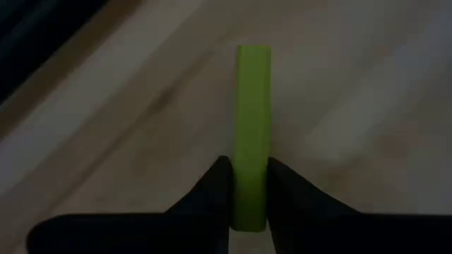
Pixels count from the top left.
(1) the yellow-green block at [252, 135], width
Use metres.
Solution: 0.015 metres wide.
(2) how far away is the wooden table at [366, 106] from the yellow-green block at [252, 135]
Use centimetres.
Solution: The distance is about 6.9 centimetres.
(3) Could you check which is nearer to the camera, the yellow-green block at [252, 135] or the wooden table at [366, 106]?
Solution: That's the yellow-green block.
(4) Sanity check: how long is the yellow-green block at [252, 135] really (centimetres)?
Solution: Around 7.3 centimetres, longest side.
